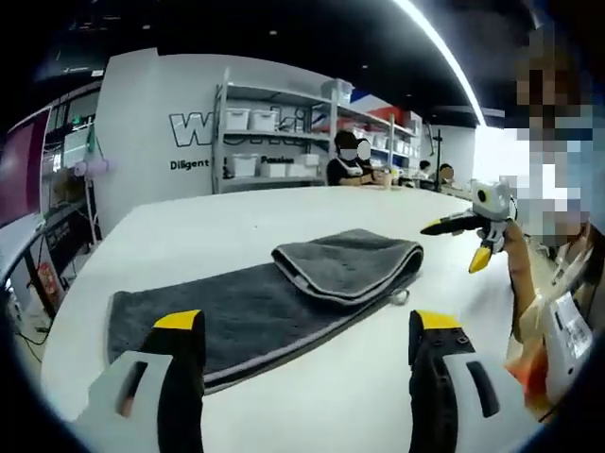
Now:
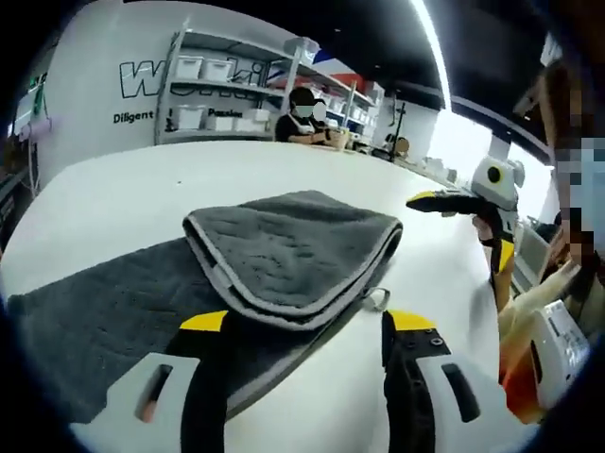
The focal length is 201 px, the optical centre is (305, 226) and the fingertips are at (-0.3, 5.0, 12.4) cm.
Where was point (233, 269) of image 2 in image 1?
[309, 276]
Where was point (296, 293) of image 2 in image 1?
[344, 288]
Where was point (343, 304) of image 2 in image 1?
[374, 294]
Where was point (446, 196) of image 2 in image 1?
[451, 220]
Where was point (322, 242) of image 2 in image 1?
[363, 261]
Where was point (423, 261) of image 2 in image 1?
[443, 272]
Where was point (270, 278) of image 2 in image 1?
[330, 280]
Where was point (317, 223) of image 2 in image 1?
[360, 250]
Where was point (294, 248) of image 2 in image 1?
[345, 266]
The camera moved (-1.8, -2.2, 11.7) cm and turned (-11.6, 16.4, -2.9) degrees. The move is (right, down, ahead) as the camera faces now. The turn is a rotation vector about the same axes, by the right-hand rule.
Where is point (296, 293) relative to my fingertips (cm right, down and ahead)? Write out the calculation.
Same point in image 1: (344, 288)
Lens distortion: small
Corrected for the turn = (344, 288) rotated by (11.6, -16.4, 2.9) degrees = (283, 245)
Disparity in y = 245 - 293 = -48 px
Pixels from centre = 245 - 226 = 19 px
Depth = (focal length × move down - pixels from centre × move ahead) / disparity = (201 × (-2.2) - 19 × 11.7) / (-48) = (-442.2 - 222.3) / (-48) = -664.5 / (-48) = 13.8 cm
Right of the camera ≈ -0.7 cm
Down from the camera ≈ 4.8 cm
Offset = (right, down, depth) - fingertips = (-0.7, 4.8, 13.8) - (-0.3, 5.0, 12.4) = (-0.4, -0.2, 1.4) cm
Between the fingers? maybe
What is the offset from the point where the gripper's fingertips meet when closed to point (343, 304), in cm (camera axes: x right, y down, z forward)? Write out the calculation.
Same point in image 1: (374, 294)
Lens distortion: small
Corrected for the turn = (374, 294) rotated by (11.6, -16.4, 2.9) degrees = (310, 250)
Disparity in y = 250 - 304 = -54 px
Pixels from centre = 250 - 226 = 24 px
Depth = (focal length × move down - pixels from centre × move ahead) / disparity = (201 × (-2.2) - 24 × 11.7) / (-54) = (-442.2 - 280.8) / (-54) = -723 / (-54) = 13.4 cm
Right of the camera ≈ 2.7 cm
Down from the camera ≈ 5.6 cm
Offset = (right, down, depth) - fingertips = (2.7, 5.6, 13.4) - (-0.3, 5.0, 12.4) = (3.0, 0.6, 1.0) cm
Between the fingers? maybe
